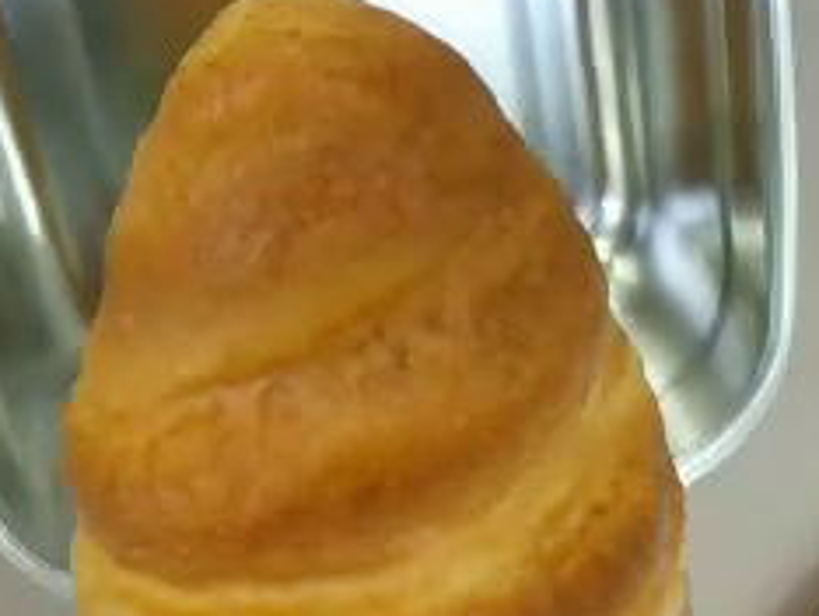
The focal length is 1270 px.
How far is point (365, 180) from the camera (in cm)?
9.7
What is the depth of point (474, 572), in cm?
9.6
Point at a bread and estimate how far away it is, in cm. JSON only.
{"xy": [383, 589], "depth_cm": 9.5}
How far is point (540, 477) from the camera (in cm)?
9.8
